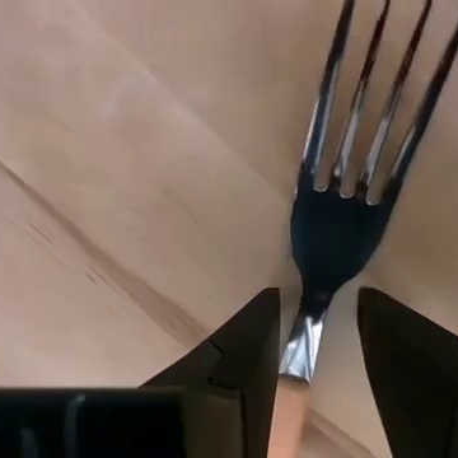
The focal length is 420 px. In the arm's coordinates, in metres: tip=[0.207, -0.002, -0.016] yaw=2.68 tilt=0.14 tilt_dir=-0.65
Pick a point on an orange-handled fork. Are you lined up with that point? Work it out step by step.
Orange-handled fork: at (337, 235)
Where the gripper would land: (324, 300)
Offset right in the picture: about 0.003 m
Offset up in the picture: about 0.021 m
Picture right, in the arm's axes = (cos(yaw), sin(yaw)) = (cos(2.68), sin(2.68)) = (-0.895, 0.445)
Picture up, in the arm's axes = (-sin(yaw), cos(yaw)) = (-0.445, -0.895)
Move = offset right * picture right + offset up * picture up = 0.003 * (-0.895, 0.445) + 0.021 * (-0.445, -0.895) = (-0.012, -0.017) m
Target = tip + move = (0.207, -0.002) + (-0.012, -0.017) = (0.195, -0.019) m
Distance to move = sqrt((-0.012)^2 + (-0.017)^2) = 0.021 m
Lined up (within 0.02 m)? 0.021 >= 0.02, so no
